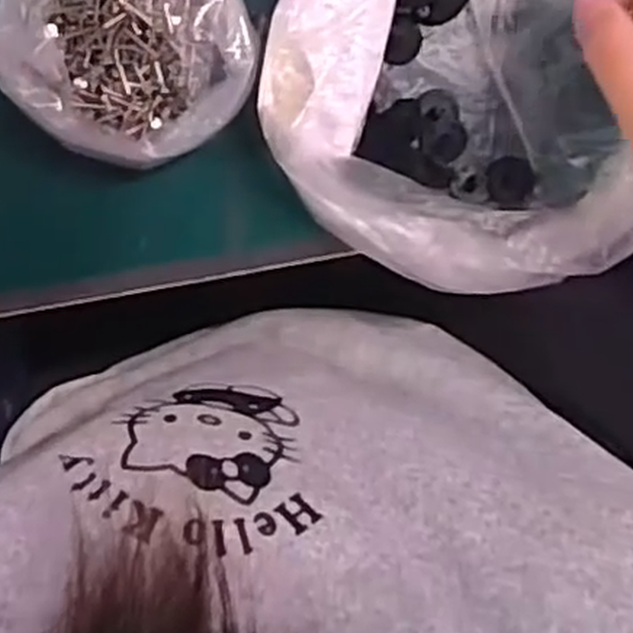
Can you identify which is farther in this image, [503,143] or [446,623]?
[503,143]

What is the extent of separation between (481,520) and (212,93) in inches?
7.66

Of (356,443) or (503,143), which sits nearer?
(356,443)

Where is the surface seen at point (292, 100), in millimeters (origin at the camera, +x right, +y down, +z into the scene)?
(-10, -90, 365)

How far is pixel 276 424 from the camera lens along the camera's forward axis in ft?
1.083

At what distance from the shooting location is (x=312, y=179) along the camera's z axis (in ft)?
1.237

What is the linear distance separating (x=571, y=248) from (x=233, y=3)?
0.176 meters

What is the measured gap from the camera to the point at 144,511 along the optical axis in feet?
0.940

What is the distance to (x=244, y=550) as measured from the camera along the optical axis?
0.939 feet

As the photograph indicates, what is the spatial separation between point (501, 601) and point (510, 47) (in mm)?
231

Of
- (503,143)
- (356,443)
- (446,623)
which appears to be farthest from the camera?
(503,143)

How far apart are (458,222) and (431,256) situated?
0.059 ft

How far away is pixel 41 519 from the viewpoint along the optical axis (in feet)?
0.911

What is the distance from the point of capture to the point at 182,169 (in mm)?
398

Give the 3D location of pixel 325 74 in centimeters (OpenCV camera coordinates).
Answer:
(0.4, -10.0, 36.4)

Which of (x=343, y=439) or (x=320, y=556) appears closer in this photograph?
(x=320, y=556)

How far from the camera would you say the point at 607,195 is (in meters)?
0.399

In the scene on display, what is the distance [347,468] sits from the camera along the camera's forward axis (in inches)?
13.07

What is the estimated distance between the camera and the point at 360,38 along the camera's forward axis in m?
0.364

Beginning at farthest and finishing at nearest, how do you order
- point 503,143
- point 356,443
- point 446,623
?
point 503,143, point 356,443, point 446,623

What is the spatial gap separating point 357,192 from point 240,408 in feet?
0.354

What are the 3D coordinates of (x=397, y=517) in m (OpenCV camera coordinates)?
(0.025, 0.065, 0.316)
